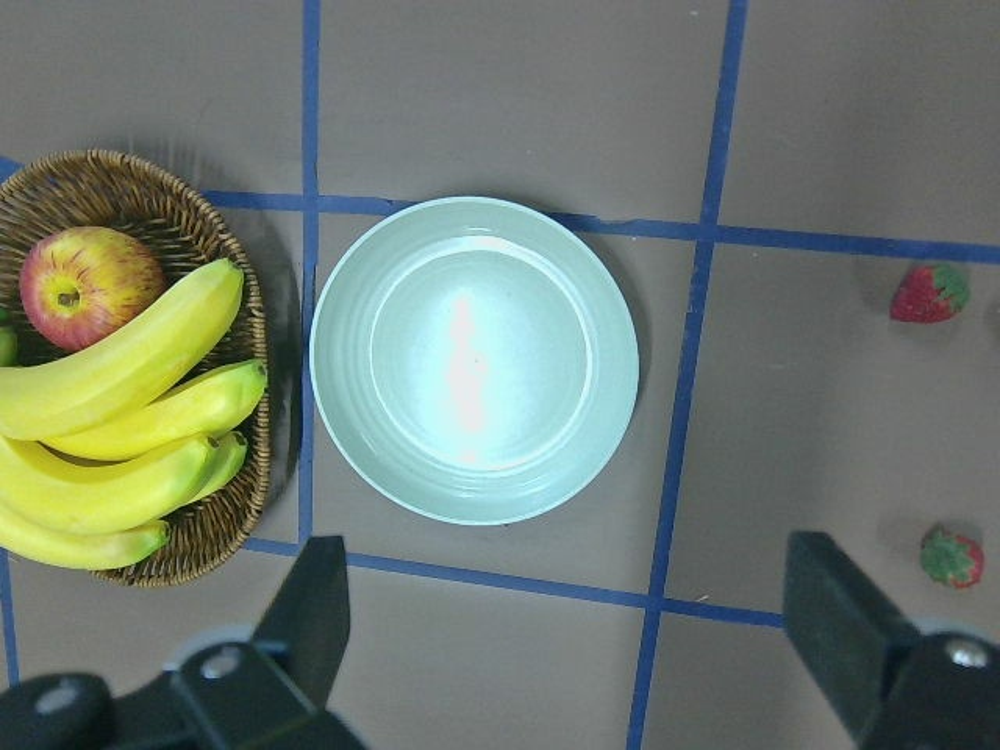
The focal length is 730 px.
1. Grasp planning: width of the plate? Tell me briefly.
19.5 centimeters
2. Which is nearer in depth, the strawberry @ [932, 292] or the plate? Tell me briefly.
Going with the strawberry.
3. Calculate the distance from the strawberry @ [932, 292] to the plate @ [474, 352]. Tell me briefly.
Around 25.1 centimeters, point to point.
